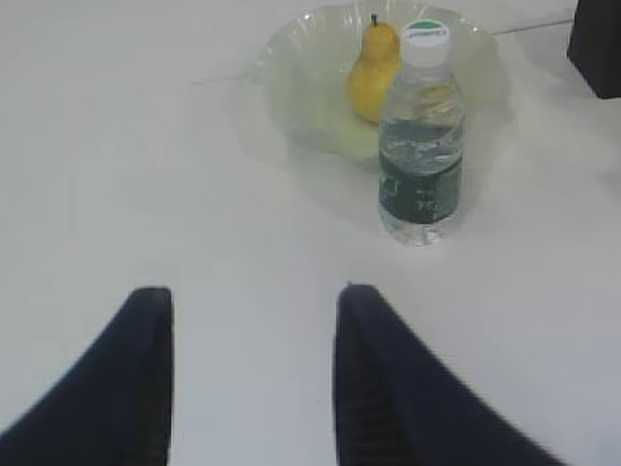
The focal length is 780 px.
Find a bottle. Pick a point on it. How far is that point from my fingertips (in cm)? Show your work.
Where the fingertips would meet: pixel (253, 342), depth ≈ 12.0 cm
Bottle: pixel (423, 106), depth ≈ 52.4 cm
Ahead = object depth - fingertip depth = 52.4 - 12.0 = 40.4 cm
Right of the fingertips ≈ 12.1 cm
Down from the fingertips ≈ -5.1 cm
Total distance = √(ahead² + right² + down²) = √(40.4² + 12.1² + (-5.1)²) = 42.5 cm
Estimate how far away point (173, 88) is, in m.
0.79
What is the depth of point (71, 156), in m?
0.73
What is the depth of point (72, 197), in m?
0.69
